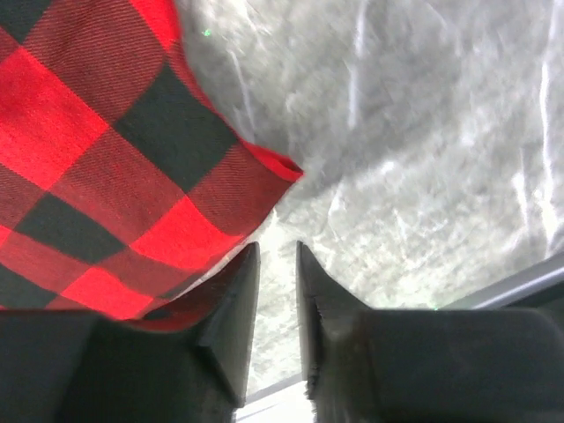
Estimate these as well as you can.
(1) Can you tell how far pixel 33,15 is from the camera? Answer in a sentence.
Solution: The depth of pixel 33,15 is 0.117 meters.
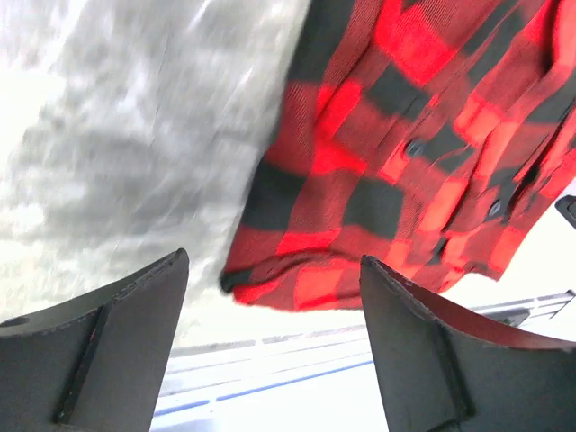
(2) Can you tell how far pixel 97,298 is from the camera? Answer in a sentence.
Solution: The depth of pixel 97,298 is 0.092 meters.
